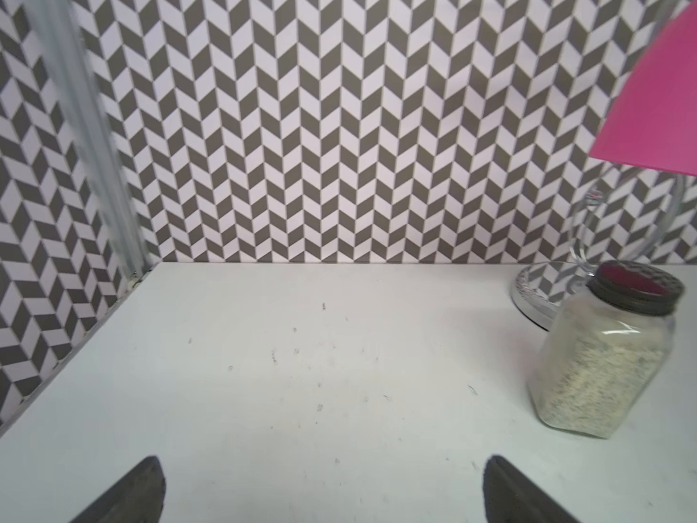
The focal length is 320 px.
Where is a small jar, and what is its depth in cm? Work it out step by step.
Position in the image: (606, 348)
Edge pixels: (568, 429), (645, 265)
Apparent size = sqrt((645 - 568)^2 + (429 - 265)^2) = 181 px
Physical size: about 11.8 cm
Distance = focal length * physical size / apparent size = 320 * 11.8 / 181 = 20.9 cm
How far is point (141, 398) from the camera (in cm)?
28.3
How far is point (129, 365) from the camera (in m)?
0.317
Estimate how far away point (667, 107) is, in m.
0.198
